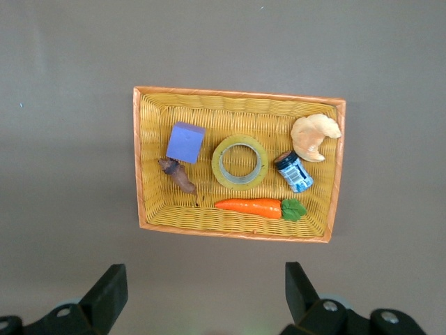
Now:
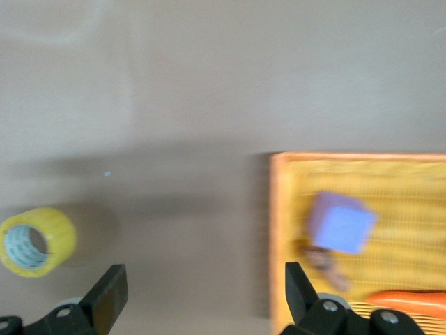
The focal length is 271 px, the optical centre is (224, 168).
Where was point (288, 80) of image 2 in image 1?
[157, 38]
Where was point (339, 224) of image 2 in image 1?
[180, 140]
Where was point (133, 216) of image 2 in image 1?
[44, 139]
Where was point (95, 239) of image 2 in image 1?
[14, 158]
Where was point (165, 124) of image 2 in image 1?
[67, 67]
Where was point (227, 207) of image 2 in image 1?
[115, 134]
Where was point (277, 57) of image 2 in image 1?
[149, 20]
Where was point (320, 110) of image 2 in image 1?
[180, 62]
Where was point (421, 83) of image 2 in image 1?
[249, 45]
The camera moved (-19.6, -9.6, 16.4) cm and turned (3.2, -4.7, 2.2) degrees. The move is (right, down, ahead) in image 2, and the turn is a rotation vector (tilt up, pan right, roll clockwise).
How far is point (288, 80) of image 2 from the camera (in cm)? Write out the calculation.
Same point in image 1: (157, 38)
Lens distortion: small
Without the rotation = (157, 38) rotated by (-3.2, 4.7, -2.2) degrees = (177, 60)
Disparity in x = 177 − 288 = -111 px
Pixels from centre = 177 − 224 = -47 px
Depth = (focal length × move right − pixels from centre × move ahead) ÷ disparity = (271 × (-19.6) − (-47) × 16.4) ÷ (-111) = (-5311.6 − (-770.8)) ÷ (-111) = -4540.8 ÷ (-111) = 40.9 cm
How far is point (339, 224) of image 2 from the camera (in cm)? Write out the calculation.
Same point in image 1: (180, 140)
Lens distortion: small
Without the rotation = (180, 140) rotated by (-3.2, 4.7, -2.2) degrees = (202, 157)
Disparity in x = 202 − 339 = -137 px
Pixels from centre = 202 − 224 = -22 px
Depth = (focal length × move right − pixels from centre × move ahead) ÷ disparity = (271 × (-19.6) − (-22) × 16.4) ÷ (-137) = (-5311.6 − (-360.8)) ÷ (-137) = -4950.8 ÷ (-137) = 36.1 cm
